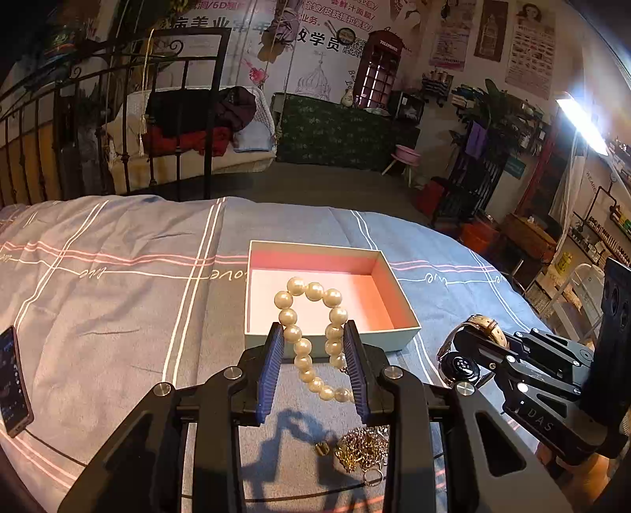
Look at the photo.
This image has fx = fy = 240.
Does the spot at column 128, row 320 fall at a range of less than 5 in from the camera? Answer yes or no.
No
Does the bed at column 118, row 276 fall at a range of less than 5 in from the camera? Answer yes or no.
No
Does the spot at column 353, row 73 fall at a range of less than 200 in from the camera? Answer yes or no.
Yes
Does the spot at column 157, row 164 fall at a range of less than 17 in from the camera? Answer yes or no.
No
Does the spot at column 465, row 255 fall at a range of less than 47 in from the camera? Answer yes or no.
Yes
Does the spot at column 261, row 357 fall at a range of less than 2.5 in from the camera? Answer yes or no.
No
